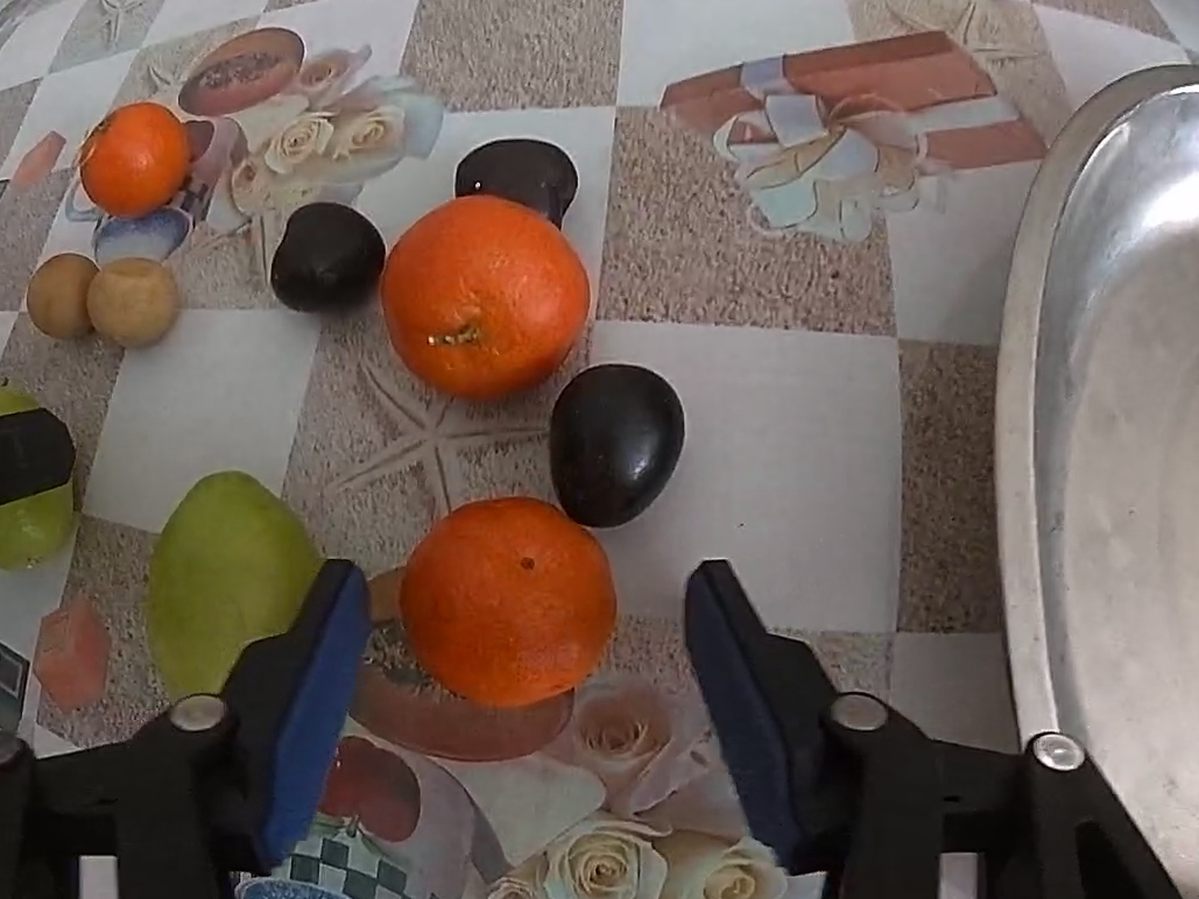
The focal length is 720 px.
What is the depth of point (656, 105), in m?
0.17
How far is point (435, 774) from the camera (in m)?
0.12
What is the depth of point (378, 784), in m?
0.13
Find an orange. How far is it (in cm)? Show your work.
Position in the image: (507, 593)
Opposite edges: (403, 623), (611, 581)
Size in pixels = √((611 − 403)² + (623 − 581)²) = 212 px
Physical size ≈ 3.5 cm
Depth = focal length × physical size ÷ size in pixels = 720 × 3.5 ÷ 212 = 11.9 cm
